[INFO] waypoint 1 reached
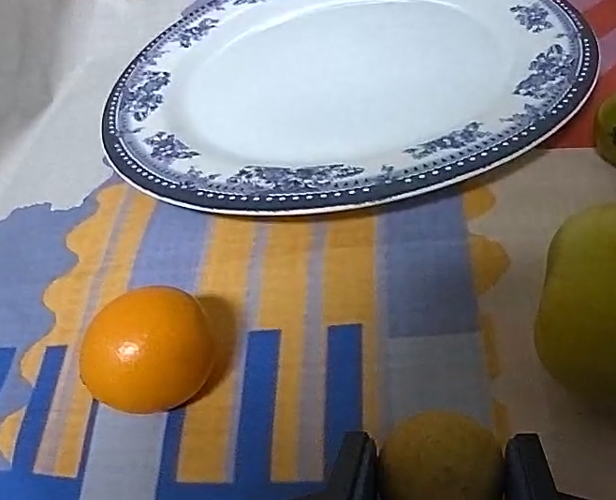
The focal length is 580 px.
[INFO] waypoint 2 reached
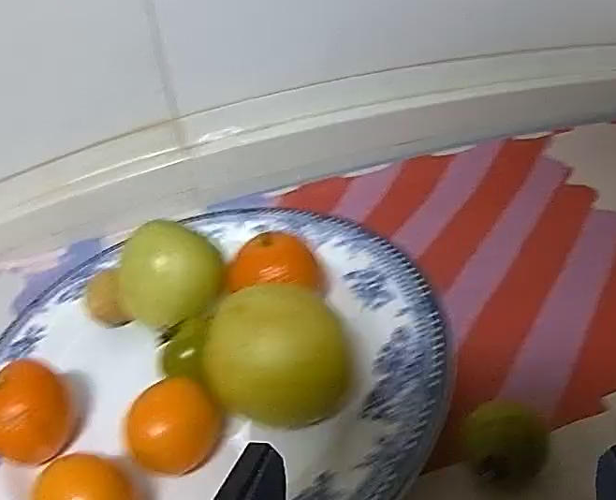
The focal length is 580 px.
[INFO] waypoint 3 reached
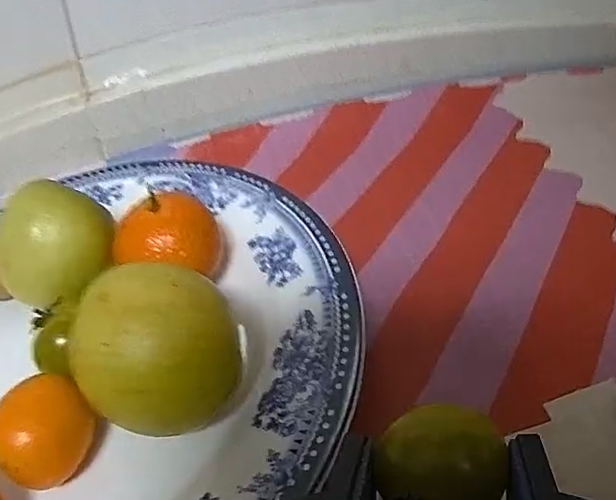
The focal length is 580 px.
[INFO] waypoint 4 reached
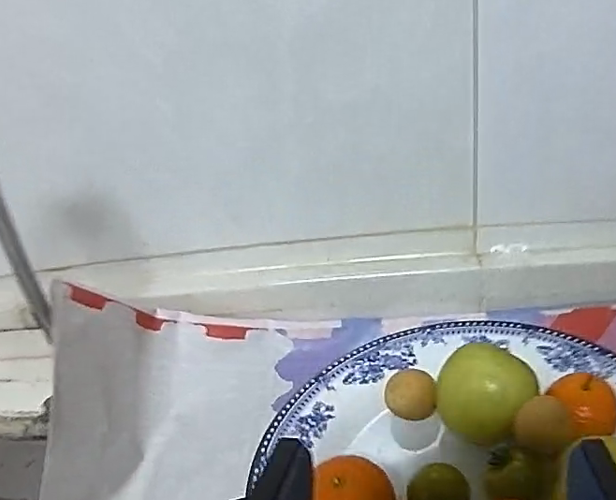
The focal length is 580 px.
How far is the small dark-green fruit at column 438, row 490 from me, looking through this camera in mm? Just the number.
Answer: 224
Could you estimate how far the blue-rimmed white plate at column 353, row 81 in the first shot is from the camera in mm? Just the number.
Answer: 238
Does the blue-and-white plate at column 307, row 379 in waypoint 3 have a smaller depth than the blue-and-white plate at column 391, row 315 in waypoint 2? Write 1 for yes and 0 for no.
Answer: 1
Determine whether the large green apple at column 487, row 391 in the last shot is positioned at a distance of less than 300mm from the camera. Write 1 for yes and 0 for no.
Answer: 1
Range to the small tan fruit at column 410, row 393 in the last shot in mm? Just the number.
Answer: 275
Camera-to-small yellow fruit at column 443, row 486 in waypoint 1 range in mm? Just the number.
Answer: 102
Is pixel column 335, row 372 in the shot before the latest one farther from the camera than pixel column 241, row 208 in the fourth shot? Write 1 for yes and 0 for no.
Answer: 0
